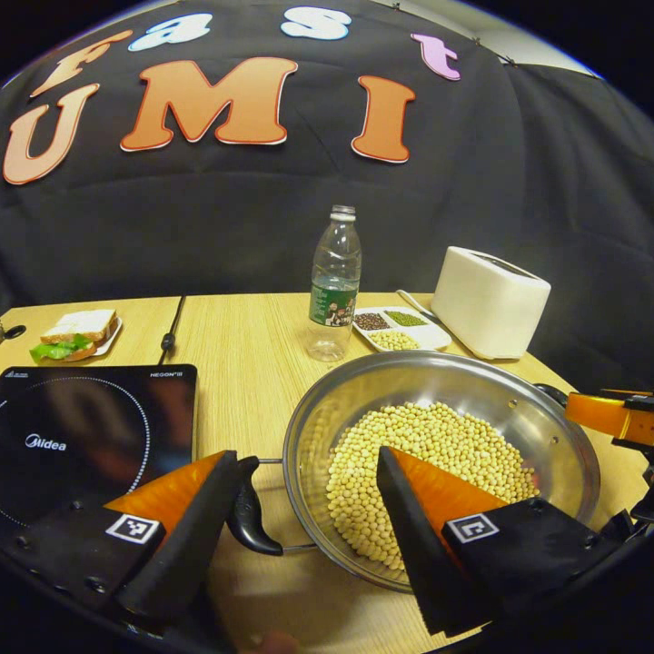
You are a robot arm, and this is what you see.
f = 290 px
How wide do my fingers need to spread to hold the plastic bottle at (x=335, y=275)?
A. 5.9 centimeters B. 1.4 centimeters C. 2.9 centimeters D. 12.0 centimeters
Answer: A
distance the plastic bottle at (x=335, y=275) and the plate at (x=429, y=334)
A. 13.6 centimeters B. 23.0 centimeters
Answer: B
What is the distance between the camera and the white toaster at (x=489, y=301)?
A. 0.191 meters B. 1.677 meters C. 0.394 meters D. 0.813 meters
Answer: C
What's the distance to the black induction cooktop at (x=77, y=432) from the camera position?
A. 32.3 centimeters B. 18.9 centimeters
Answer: B
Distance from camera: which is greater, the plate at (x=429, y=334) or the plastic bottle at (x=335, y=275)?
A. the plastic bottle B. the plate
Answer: B
